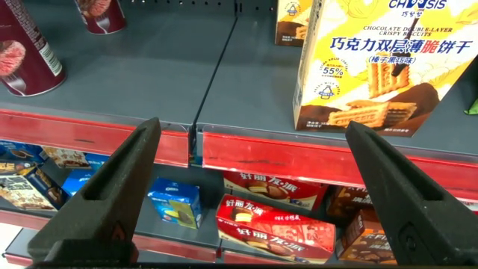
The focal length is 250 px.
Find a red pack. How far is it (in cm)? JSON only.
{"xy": [281, 232], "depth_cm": 49.5}
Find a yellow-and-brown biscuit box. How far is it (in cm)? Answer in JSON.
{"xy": [390, 48], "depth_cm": 18.2}
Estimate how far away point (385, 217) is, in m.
0.090
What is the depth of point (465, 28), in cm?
16.6
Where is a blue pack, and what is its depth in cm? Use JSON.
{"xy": [173, 195], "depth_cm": 53.6}
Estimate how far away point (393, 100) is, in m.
0.217
